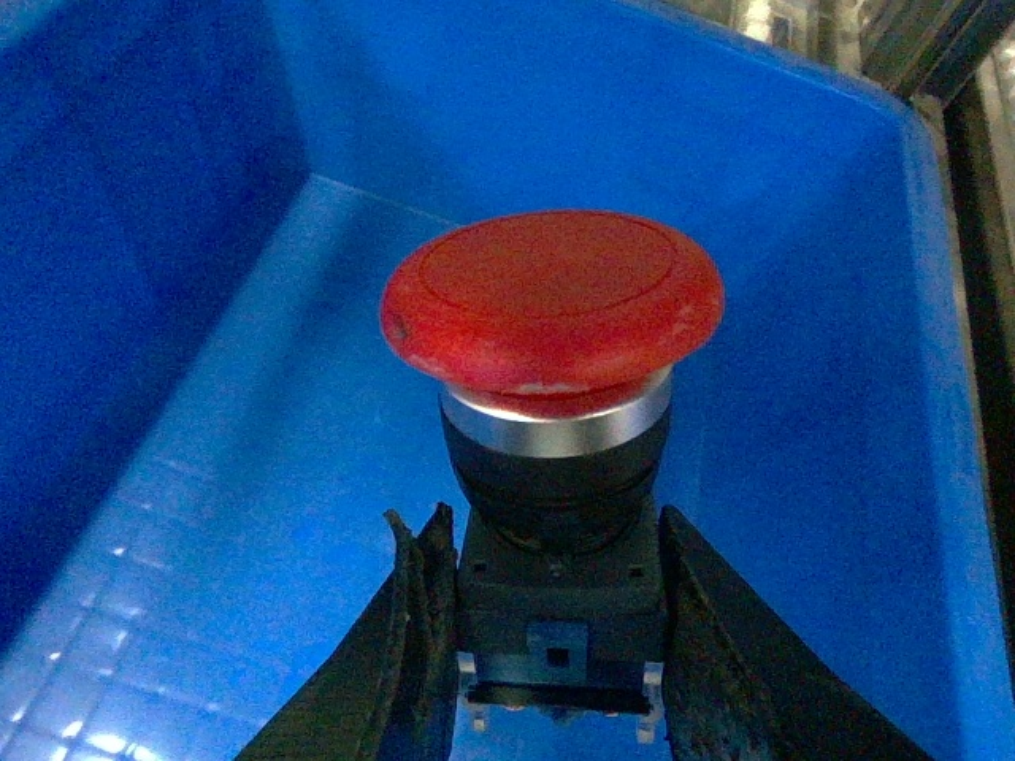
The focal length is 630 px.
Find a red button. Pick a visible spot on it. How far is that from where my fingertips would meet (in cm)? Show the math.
Where the fingertips would meet: pixel (557, 530), depth ≈ 10.0 cm
Red button: pixel (551, 303), depth ≈ 6.9 cm
Ahead = object depth - fingertip depth = 6.9 - 10.0 = -3.1 cm
Right of the fingertips ≈ -0.3 cm
Down from the fingertips ≈ -3.2 cm
Total distance = √(ahead² + right² + down²) = √((-3.1)² + (-0.3)² + (-3.2)²) = 4.5 cm
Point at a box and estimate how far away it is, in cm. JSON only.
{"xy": [823, 238], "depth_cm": 29.9}
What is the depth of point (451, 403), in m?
0.08
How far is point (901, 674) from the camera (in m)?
0.17
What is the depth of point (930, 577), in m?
0.17
